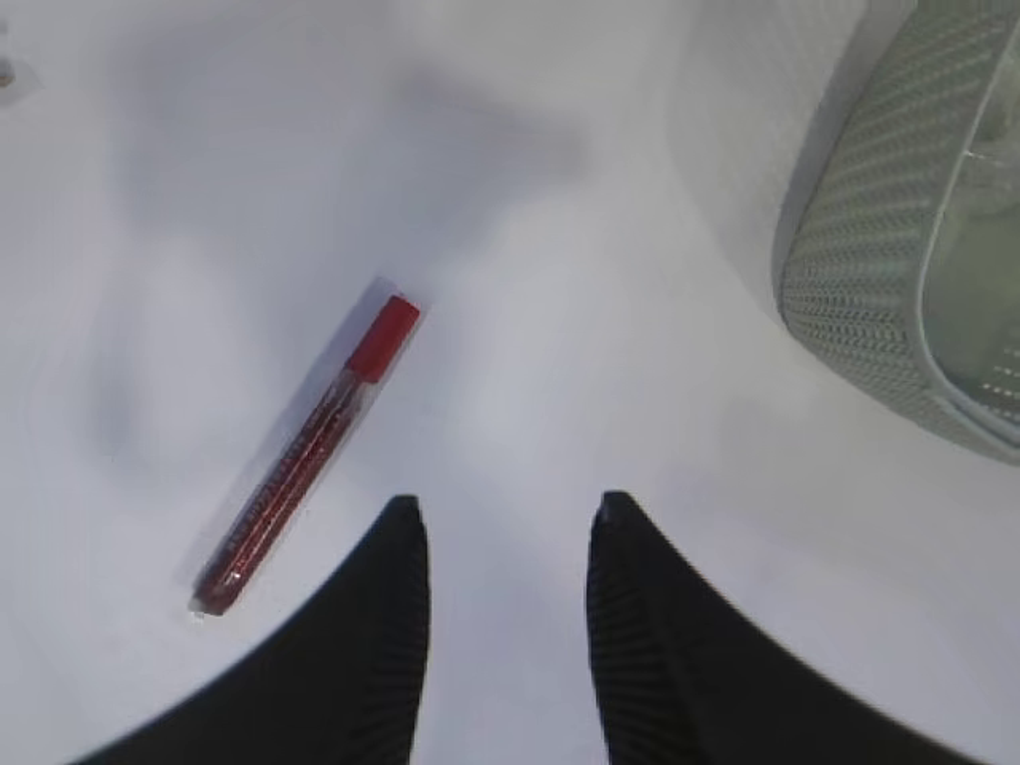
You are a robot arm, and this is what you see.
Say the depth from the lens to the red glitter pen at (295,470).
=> 11.0 inches.
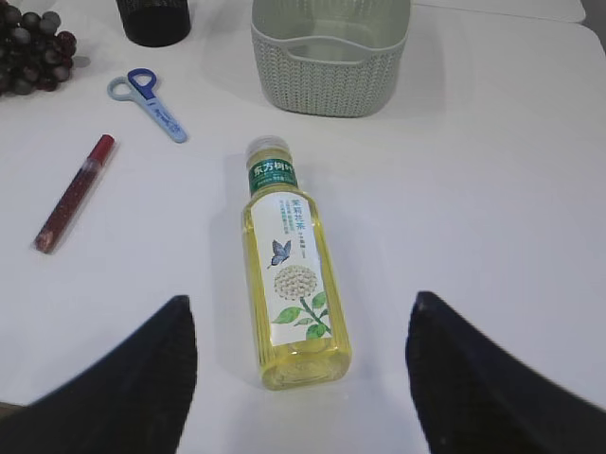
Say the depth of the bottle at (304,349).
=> 10.8 inches.
